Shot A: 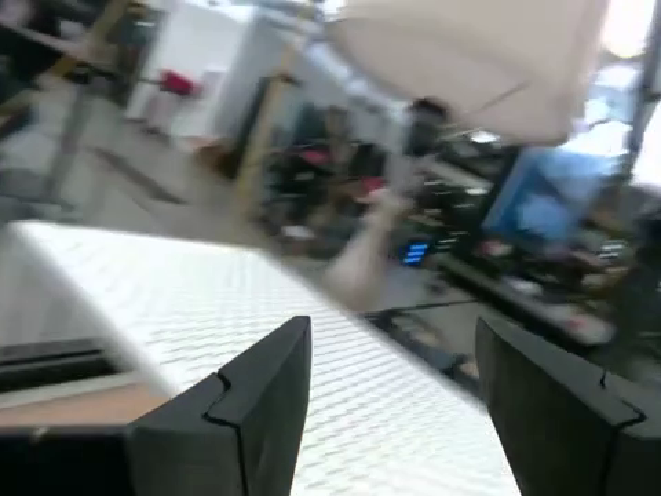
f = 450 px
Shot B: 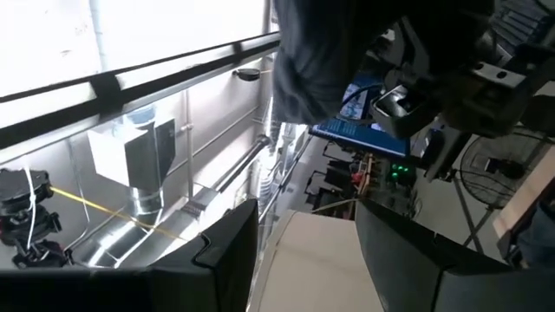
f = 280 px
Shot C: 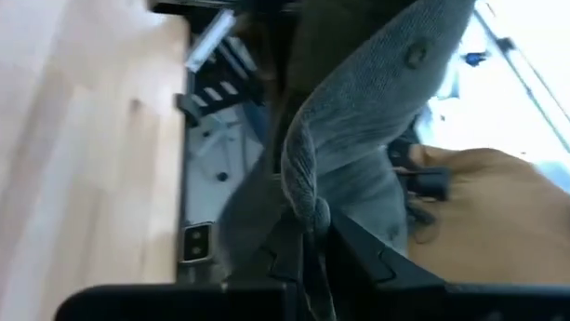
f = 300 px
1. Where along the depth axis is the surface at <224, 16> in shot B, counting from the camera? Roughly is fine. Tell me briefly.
3222 mm or so.
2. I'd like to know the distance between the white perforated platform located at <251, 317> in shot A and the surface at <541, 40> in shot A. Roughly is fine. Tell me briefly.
About 287 mm apart.
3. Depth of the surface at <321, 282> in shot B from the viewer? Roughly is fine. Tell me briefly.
Somewhere near 391 mm.
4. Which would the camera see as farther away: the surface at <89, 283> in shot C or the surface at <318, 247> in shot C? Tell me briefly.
That's the surface at <89, 283> in shot C.
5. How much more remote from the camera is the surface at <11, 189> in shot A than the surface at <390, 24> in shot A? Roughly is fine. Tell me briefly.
Estimated 2326 mm.
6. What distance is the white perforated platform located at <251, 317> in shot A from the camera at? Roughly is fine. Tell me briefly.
It's roughly 297 mm from the lens.
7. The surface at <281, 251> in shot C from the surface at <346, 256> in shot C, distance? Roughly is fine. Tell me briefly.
Roughly 16 mm.
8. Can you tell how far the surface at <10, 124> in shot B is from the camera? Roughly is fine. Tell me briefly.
882 mm or so.
